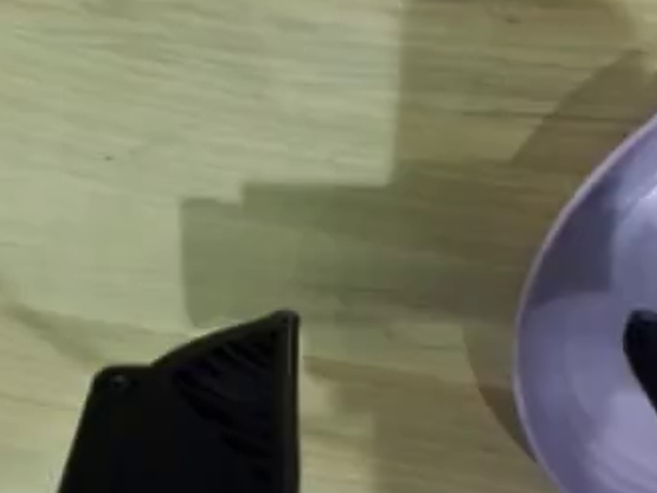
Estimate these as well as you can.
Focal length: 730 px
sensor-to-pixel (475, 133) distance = 23 centimetres.
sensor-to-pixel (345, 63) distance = 23 centimetres.
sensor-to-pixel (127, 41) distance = 23 centimetres.
